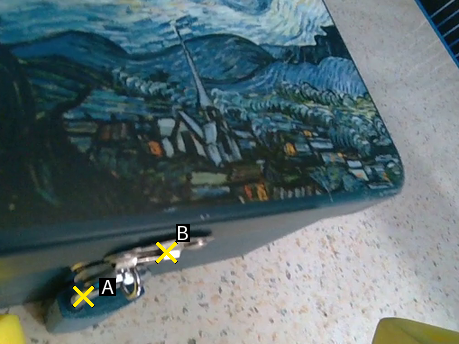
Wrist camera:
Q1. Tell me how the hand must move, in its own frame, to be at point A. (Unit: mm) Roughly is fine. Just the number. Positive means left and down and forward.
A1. (28, -13, 0)

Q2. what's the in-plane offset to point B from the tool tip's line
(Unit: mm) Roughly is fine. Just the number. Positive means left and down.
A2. (6, -33)

